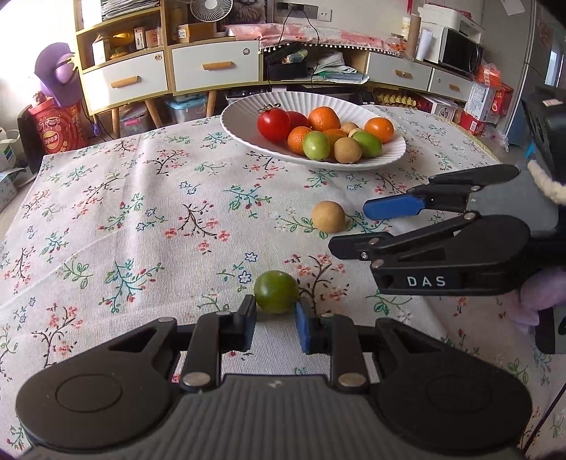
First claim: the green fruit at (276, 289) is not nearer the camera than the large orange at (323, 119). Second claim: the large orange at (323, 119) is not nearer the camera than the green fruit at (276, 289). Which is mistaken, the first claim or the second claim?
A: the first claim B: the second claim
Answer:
A
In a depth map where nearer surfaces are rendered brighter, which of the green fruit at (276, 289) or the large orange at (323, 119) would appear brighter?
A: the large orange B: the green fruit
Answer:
B
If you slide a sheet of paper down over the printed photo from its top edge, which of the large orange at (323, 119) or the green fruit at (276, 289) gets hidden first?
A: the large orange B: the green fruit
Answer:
A
